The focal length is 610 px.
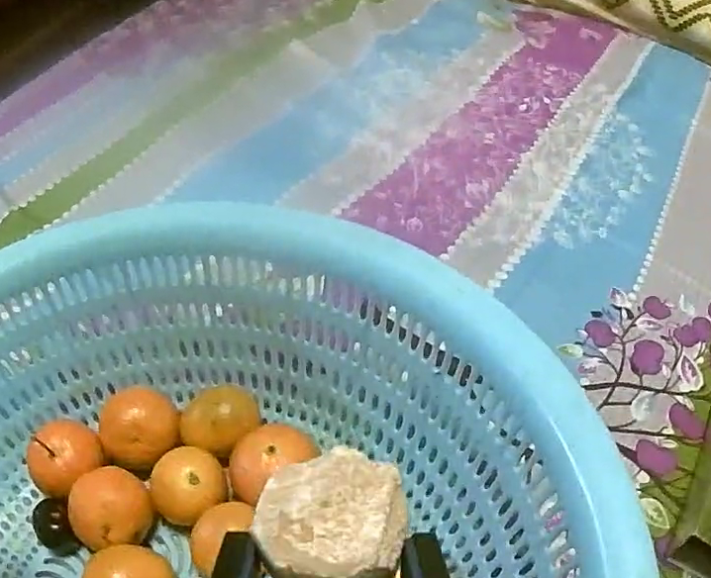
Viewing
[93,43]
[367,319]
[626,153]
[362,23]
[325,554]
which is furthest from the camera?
[93,43]

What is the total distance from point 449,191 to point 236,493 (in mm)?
258

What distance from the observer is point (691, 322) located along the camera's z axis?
1.117 ft

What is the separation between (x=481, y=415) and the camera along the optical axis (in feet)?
0.734

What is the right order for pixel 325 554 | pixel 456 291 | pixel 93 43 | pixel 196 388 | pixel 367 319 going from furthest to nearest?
pixel 93 43
pixel 196 388
pixel 367 319
pixel 456 291
pixel 325 554

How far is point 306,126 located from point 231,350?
0.245m

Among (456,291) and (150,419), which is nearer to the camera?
(456,291)

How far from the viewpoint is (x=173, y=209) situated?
0.891ft

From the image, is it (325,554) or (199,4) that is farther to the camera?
(199,4)

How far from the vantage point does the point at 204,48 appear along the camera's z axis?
0.586 metres

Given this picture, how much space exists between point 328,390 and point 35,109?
48.2 cm

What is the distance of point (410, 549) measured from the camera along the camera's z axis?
106mm

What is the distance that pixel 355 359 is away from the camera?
0.271 meters

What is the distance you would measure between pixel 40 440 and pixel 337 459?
0.215 meters

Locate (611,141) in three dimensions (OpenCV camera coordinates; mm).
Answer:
(209, -129, 464)

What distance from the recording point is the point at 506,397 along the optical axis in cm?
21.0

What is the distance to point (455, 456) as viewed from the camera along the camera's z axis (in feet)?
0.790

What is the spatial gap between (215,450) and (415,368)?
0.343 ft

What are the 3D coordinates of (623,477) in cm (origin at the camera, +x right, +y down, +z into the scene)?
(8.5, 5.6, 17.2)

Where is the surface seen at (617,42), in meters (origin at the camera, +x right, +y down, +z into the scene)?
(0.284, -0.283, 0.589)

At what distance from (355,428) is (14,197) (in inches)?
13.96

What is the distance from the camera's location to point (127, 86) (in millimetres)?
552

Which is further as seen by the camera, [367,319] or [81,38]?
[81,38]
